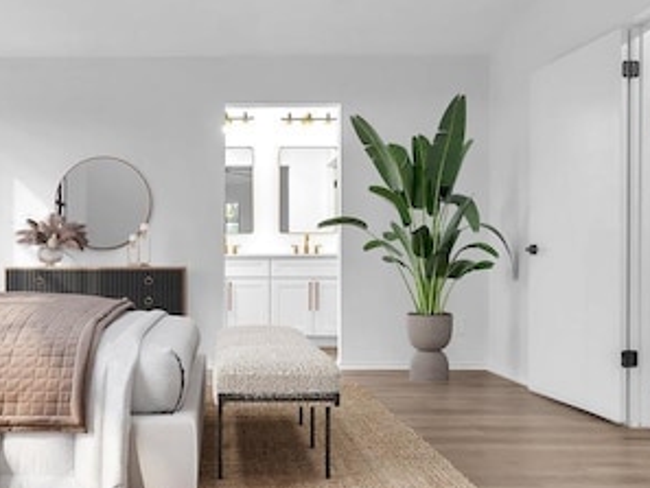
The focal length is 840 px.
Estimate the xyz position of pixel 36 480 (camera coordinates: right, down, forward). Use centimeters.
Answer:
(-84, 69, 233)

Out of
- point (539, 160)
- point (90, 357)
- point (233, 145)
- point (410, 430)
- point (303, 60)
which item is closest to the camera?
point (90, 357)

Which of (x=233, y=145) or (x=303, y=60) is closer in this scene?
(x=303, y=60)

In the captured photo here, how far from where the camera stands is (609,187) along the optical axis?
4.43 metres

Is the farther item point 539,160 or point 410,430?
point 539,160

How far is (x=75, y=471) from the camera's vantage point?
7.70 ft

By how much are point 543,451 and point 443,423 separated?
25.0 inches

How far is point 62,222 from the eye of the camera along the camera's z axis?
5.87 metres

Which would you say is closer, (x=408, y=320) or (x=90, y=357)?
(x=90, y=357)

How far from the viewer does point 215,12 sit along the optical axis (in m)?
5.45

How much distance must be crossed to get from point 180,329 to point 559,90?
9.39 ft

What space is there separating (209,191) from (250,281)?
65.1 inches

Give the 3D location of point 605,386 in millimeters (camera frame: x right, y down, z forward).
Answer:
(1365, 708, 4395)

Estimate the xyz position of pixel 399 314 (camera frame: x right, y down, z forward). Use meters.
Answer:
(0.52, 0.51, 6.23)

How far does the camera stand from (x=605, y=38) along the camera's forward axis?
450 centimetres

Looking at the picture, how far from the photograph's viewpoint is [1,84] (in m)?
5.87

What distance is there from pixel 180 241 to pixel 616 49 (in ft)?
10.3

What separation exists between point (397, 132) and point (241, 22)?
4.66ft

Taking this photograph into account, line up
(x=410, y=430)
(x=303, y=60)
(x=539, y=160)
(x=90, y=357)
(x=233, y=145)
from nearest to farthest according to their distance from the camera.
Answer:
(x=90, y=357) → (x=410, y=430) → (x=539, y=160) → (x=303, y=60) → (x=233, y=145)

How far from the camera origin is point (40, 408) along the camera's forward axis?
2296 mm

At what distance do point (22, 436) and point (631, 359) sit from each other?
3.03 metres

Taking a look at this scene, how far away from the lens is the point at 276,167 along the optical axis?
26.1 feet

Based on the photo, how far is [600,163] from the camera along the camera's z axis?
452cm
